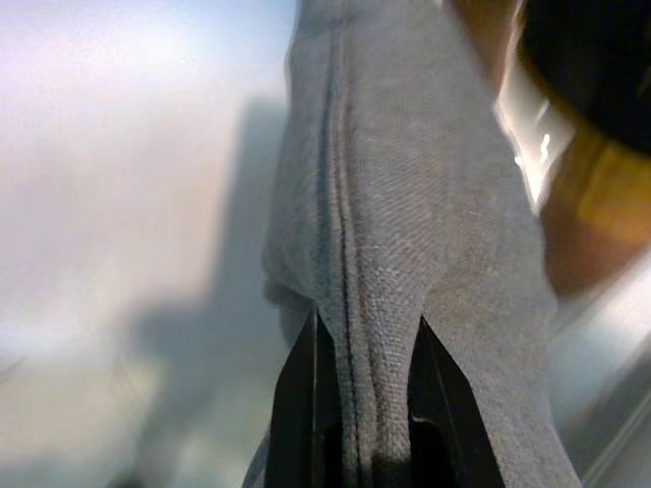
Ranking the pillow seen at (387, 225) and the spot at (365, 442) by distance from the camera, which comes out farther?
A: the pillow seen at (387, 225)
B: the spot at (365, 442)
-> A
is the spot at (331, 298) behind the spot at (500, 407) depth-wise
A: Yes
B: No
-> B
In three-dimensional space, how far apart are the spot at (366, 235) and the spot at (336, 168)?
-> 2.9 cm.
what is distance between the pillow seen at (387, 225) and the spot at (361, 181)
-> 1.7 cm.
